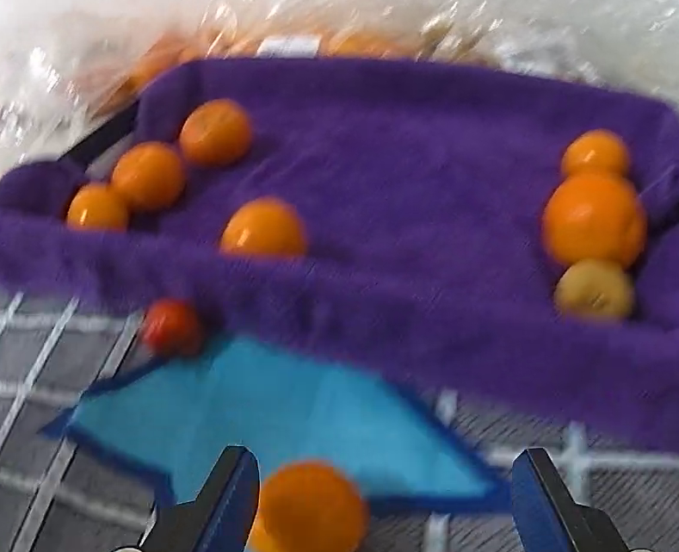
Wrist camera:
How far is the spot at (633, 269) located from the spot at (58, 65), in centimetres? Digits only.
41.4
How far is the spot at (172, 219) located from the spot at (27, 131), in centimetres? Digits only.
19.2
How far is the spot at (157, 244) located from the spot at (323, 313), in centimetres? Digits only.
6.8
